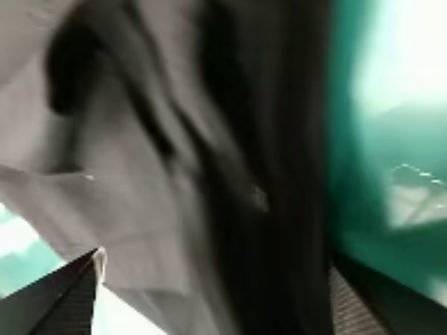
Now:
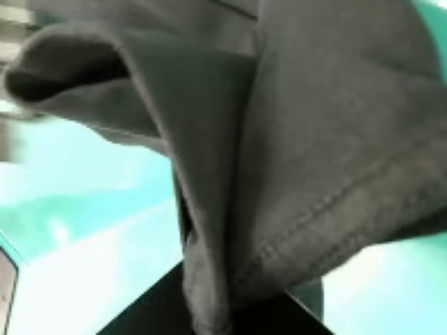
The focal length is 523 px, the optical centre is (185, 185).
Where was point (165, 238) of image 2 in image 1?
[31, 263]
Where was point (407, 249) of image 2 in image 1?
[116, 238]
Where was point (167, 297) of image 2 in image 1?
on the gripper
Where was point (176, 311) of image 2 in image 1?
on the gripper
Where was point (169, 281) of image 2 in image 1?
on the gripper
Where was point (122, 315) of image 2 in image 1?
on the gripper
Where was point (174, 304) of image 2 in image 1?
on the gripper
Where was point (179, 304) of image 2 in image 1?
on the gripper
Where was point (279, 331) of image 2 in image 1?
on the gripper
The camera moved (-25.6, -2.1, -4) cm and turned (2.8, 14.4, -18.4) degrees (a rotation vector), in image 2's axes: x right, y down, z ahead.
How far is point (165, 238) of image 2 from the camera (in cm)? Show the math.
Same point in image 1: (31, 263)
Lens distortion: small
Without the rotation = (31, 263) rotated by (-2.8, -14.4, 18.4) degrees = (-151, 218)
Disparity in x = -151 − 165 = -316 px
Pixels from centre = -151 − 185 = -336 px
Depth = (focal length × move right − pixels from centre × move ahead) ÷ disparity = (523 × (-25.6) − (-336) × (-4)) ÷ (-316) = (-13388.8 − 1344) ÷ (-316) = -14732.8 ÷ (-316) = 46.6 cm
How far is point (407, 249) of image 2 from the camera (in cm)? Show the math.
Same point in image 1: (116, 238)
Lens distortion: small
Without the rotation = (116, 238) rotated by (-2.8, -14.4, 18.4) degrees = (-43, 220)
Disparity in x = -43 − 407 = -450 px
Pixels from centre = -43 − 185 = -228 px
Depth = (focal length × move right − pixels from centre × move ahead) ÷ disparity = (523 × (-25.6) − (-228) × (-4)) ÷ (-450) = (-13388.8 − 912) ÷ (-450) = -14300.8 ÷ (-450) = 31.8 cm
